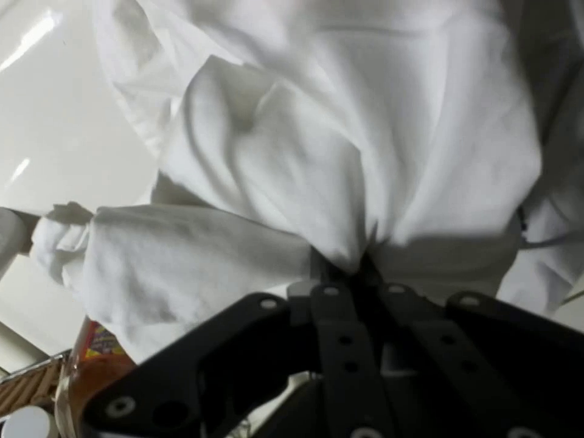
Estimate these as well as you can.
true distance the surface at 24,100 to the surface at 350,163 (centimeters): 26.1
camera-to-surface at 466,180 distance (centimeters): 14.3
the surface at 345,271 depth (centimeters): 14.5
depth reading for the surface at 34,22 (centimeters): 27.6
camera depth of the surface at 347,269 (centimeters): 14.4
